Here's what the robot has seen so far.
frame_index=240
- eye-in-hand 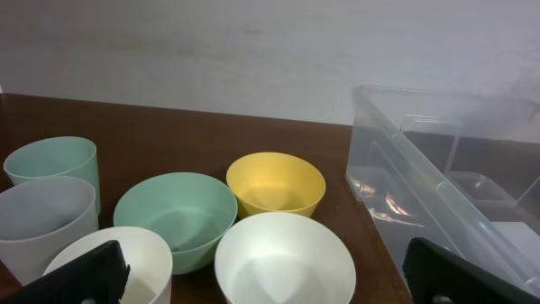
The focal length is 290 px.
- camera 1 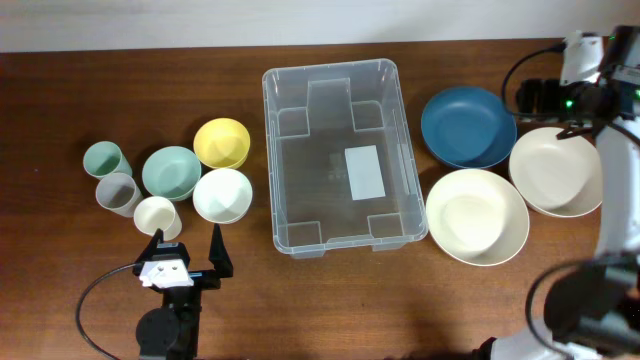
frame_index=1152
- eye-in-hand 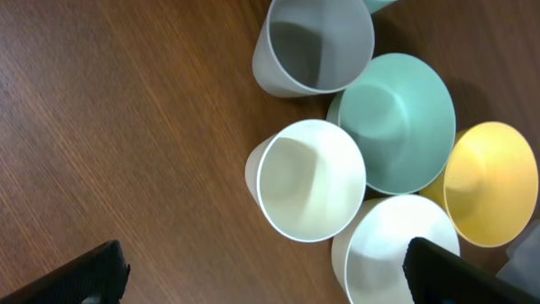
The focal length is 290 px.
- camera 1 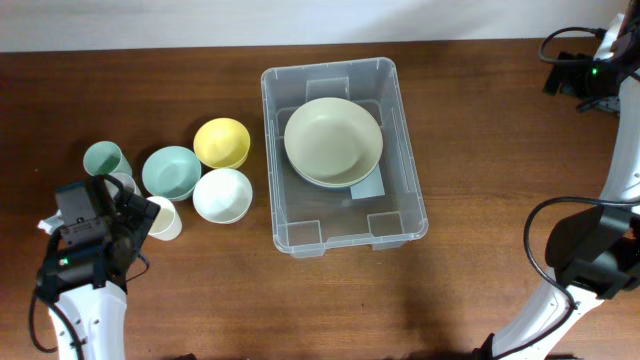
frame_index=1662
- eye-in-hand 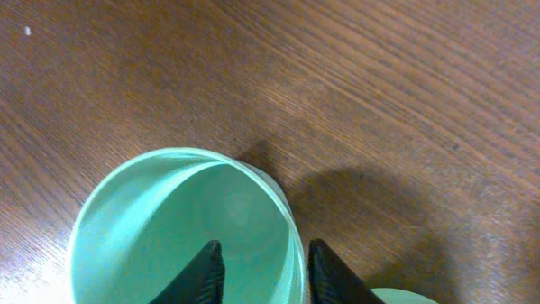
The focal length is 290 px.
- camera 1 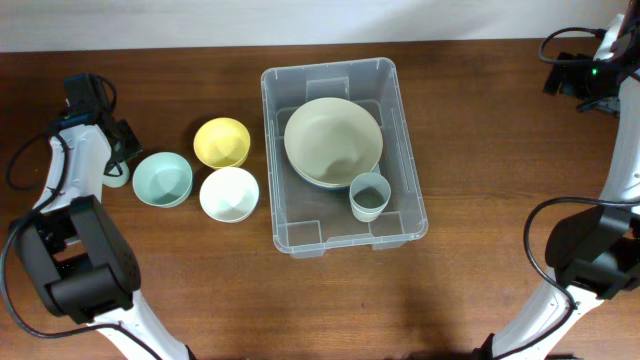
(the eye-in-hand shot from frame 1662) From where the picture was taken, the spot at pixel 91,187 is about 7 in away.
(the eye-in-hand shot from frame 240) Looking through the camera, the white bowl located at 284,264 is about 11 in away.
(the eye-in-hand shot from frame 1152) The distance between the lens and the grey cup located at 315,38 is 10 in.
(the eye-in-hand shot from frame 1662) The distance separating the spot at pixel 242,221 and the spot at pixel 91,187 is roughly 4 in.
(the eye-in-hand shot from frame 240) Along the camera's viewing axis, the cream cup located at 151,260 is 8 in out.
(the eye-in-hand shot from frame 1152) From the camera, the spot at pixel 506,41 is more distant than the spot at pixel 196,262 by 4 in.
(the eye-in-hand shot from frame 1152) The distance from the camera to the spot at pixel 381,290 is 11 in.
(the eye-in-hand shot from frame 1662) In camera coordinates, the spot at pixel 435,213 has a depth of 6 in.
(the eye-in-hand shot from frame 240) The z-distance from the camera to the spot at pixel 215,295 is 11 in.
